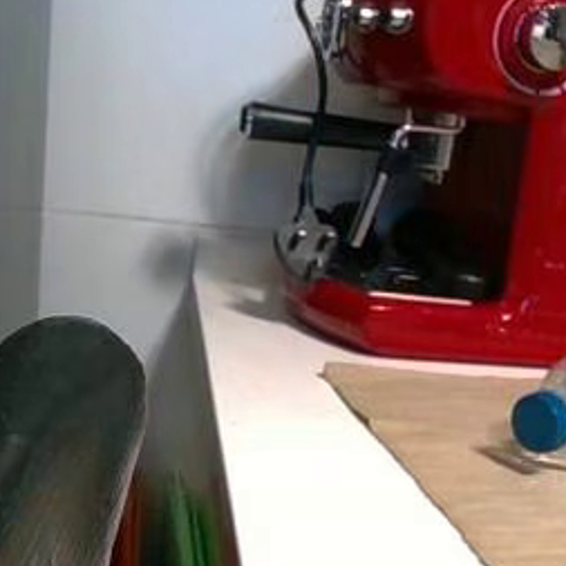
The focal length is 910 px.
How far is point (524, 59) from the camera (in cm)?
59.0
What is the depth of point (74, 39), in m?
0.745
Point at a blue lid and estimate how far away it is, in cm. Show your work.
Position in the image: (544, 426)
Endpoints: (532, 395), (551, 450)
Size in the image = sqrt((551 - 532)^2 + (450 - 395)^2) = 58 px
Real size: about 2.7 cm
Depth = focal length * real size / size in the image = 910 * 2.7 / 58 = 42.4 cm
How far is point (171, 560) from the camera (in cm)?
72.4
